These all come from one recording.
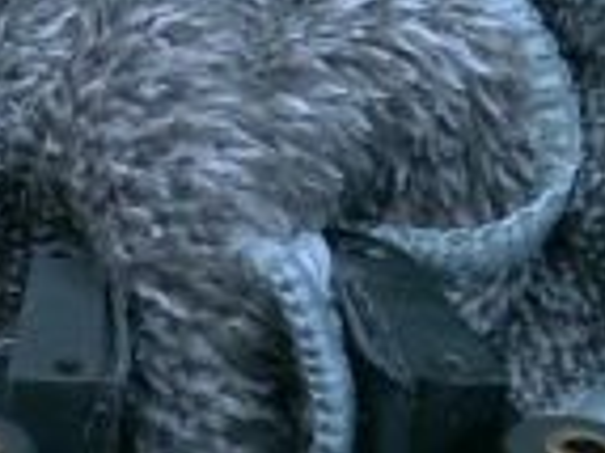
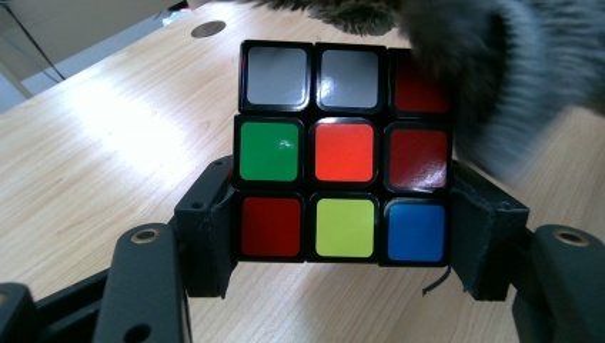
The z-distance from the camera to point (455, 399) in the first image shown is 8.0cm.
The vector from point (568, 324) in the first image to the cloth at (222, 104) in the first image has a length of 4.5cm.
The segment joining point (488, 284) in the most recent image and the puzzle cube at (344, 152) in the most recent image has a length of 4.7cm.
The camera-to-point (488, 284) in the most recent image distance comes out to 7.2cm.
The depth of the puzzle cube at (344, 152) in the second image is 8.3cm.
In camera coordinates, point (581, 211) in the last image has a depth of 17.0cm.
